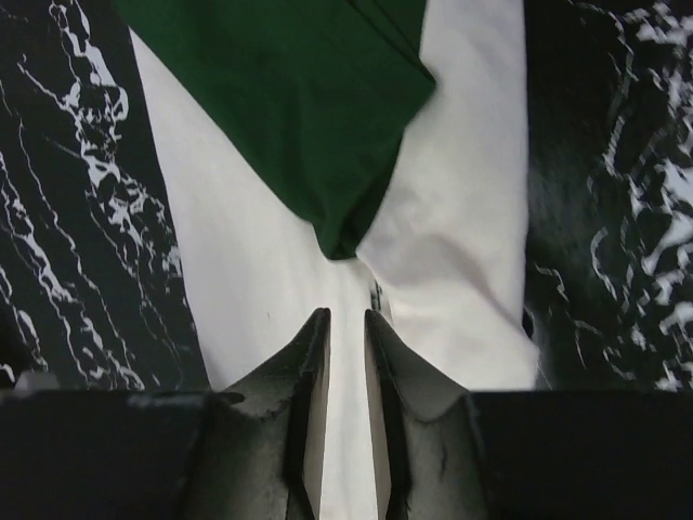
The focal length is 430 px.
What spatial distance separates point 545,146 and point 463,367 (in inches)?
5.25

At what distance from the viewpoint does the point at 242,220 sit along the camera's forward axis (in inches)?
11.11

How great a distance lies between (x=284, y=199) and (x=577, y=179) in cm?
16.4

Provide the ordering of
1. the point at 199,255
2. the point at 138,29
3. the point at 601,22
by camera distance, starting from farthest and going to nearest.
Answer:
1. the point at 199,255
2. the point at 138,29
3. the point at 601,22

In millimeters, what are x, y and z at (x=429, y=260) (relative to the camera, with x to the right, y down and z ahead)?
(45, -2, 243)

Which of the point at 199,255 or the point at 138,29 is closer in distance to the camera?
the point at 138,29

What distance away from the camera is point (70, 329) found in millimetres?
362

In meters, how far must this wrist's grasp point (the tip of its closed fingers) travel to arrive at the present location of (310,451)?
0.076

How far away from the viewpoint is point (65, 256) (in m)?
0.337

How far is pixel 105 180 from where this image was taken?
304 mm

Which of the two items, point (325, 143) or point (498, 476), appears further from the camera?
point (325, 143)

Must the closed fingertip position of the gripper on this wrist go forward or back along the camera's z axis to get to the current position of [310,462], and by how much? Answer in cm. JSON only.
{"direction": "back", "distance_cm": 7.4}

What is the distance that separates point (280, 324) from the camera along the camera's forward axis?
0.958 feet

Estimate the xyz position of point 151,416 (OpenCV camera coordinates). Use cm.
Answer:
(-1.6, 1.2, 3.3)

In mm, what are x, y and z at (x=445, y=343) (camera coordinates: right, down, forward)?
(57, 48, 256)

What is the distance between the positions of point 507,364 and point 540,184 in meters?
0.103

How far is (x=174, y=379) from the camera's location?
34.7cm

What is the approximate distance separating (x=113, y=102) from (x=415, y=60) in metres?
0.205

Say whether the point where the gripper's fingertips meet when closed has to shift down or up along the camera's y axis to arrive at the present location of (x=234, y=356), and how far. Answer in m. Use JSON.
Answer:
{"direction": "down", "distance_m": 0.049}

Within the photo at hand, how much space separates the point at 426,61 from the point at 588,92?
3.27 inches

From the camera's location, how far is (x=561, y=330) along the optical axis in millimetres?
252

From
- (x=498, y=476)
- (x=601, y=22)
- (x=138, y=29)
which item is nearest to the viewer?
(x=498, y=476)

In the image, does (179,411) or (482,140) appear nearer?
(179,411)

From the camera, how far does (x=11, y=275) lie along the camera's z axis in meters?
0.360

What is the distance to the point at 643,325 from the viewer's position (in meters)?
0.239

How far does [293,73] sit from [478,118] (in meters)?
0.102

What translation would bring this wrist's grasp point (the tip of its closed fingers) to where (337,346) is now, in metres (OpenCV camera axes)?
(-0.007, 0.036, 0.137)
